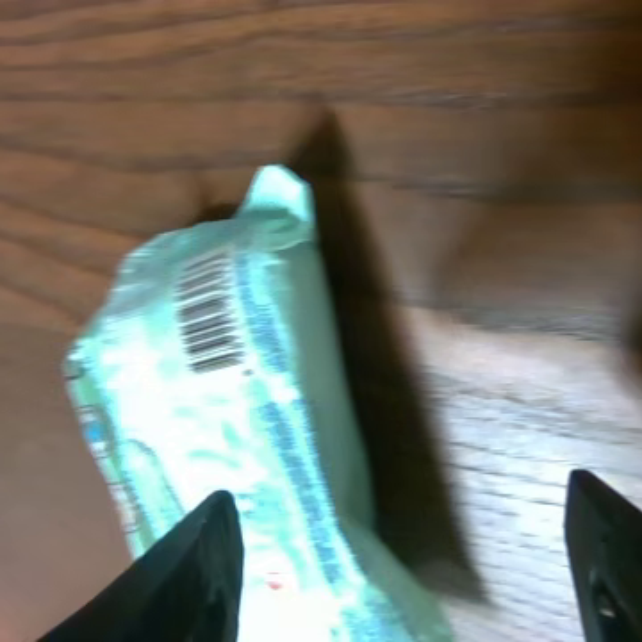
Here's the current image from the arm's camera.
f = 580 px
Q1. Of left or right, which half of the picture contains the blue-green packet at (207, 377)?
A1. left

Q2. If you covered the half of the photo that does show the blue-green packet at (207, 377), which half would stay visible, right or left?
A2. right

